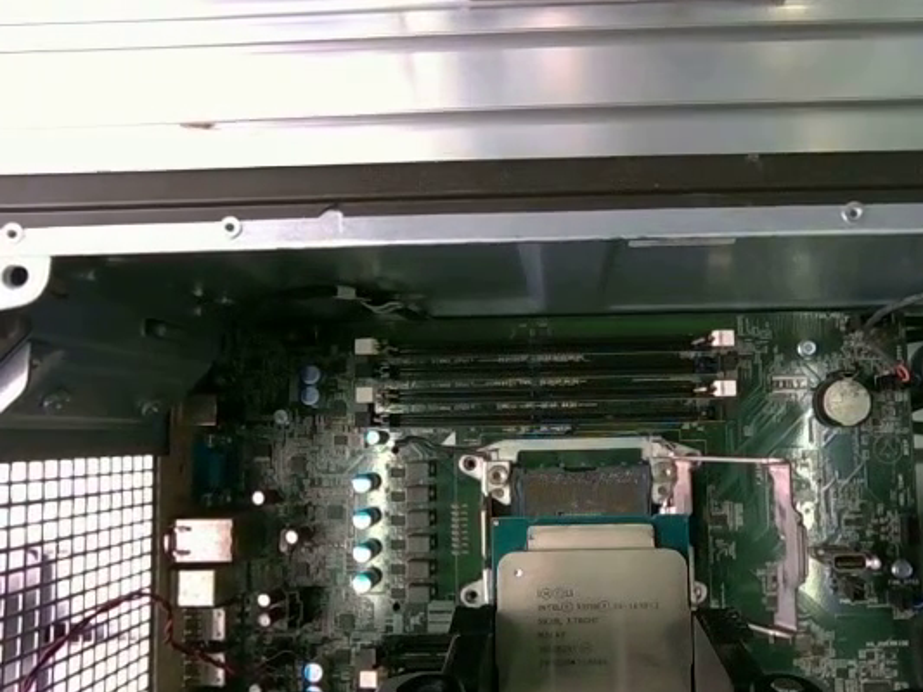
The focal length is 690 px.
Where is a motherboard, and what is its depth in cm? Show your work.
Position in the image: (591, 476)
Endpoints: (178, 552), (916, 540)
Size in the image = sqrt((916 - 178)**2 + (552 - 540)**2) = 738 px
True size ~ 29.9 cm
Distance = focal length * true size / size in the image = 690 * 29.9 / 738 = 28.0 cm
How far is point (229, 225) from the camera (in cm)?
15.3
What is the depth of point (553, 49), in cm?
32.9
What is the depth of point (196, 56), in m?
0.333
